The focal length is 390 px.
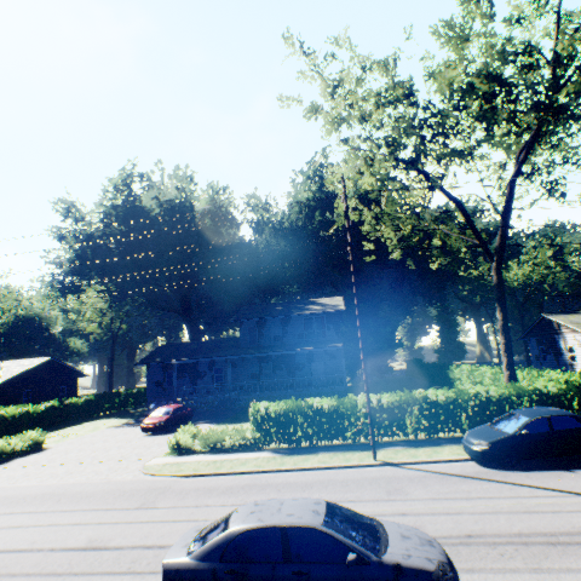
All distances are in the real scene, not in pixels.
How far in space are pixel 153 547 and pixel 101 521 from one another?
312 centimetres

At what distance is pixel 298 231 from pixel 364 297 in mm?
17450

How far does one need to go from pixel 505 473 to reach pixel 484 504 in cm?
293

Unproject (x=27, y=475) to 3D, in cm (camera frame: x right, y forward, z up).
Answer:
(-1213, 1802, -851)

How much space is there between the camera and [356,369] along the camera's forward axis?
53573 millimetres

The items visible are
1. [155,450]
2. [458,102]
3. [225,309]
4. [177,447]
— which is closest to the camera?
[458,102]

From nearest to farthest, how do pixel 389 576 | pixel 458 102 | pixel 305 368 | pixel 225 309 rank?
pixel 389 576
pixel 458 102
pixel 305 368
pixel 225 309

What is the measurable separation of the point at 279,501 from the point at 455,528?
4820 millimetres

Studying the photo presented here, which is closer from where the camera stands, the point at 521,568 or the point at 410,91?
the point at 521,568

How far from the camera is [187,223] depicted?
2200 inches

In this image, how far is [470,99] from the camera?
18.2m

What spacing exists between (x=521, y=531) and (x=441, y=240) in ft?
53.2

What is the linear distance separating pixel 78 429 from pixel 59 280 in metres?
35.5

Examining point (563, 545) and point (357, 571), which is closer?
point (357, 571)

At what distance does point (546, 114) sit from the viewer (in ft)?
61.8

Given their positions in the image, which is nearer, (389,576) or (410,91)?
(389,576)

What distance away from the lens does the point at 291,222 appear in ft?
210

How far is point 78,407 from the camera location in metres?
39.6

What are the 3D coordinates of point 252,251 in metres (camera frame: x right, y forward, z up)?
(-5.39, 55.01, 5.57)

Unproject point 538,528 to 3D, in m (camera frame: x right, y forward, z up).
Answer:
(5.69, 8.83, -5.47)

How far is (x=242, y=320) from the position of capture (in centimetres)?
3856

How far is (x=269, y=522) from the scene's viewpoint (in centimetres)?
655

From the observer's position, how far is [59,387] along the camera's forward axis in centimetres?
4264
